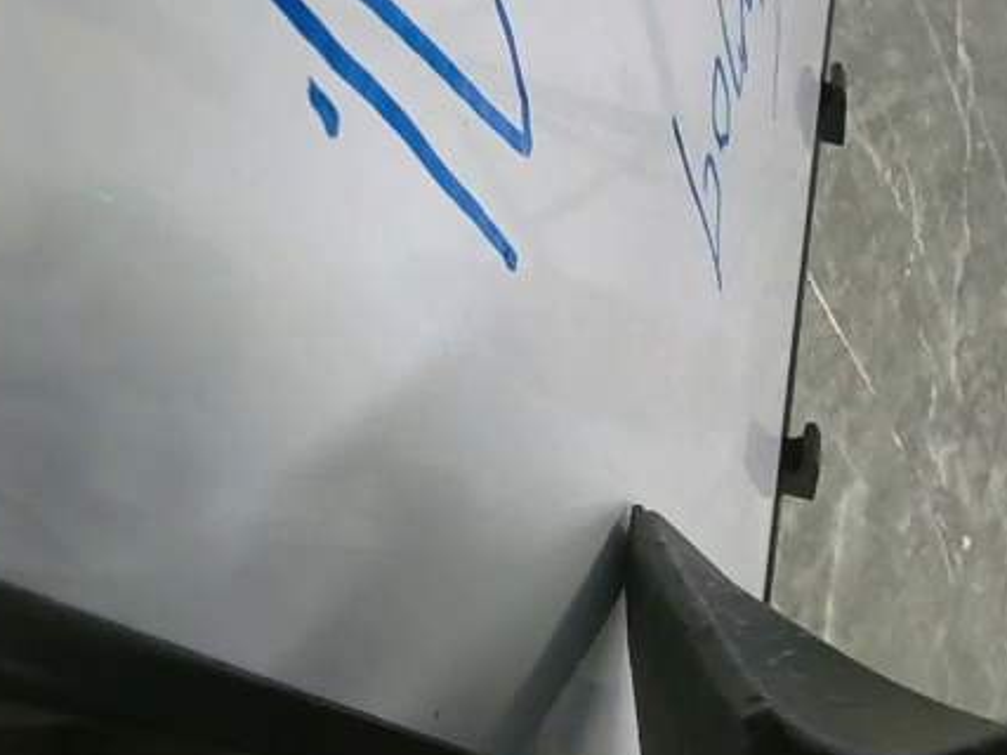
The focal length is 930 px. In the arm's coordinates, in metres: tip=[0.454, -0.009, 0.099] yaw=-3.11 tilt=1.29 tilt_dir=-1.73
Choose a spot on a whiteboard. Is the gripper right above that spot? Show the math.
Whiteboard: at (288, 234)
Where the gripper would land: (493, 528)
Offset right in the image ≈ -0.054 m
Offset up in the image ≈ 0.008 m
Image right, in the arm's axes = (cos(yaw), sin(yaw)) = (cos(-3.11), sin(-3.11)) = (-1.000, -0.032)
Image up, in the arm's axes = (-sin(yaw), cos(yaw)) = (0.032, -1.000)
Move = offset right · image right + offset up · image up = -0.054 · (-1.000, -0.032) + 0.008 · (0.032, -1.000) = (0.054, -0.006) m
Target = tip + move = (0.454, -0.009) + (0.054, -0.006) = (0.508, -0.015) m
Length of the move = √(0.054² + (-0.006)²) = 0.054 m
Lined up (within 0.02 m)? 0.054 ≥ 0.02, so no
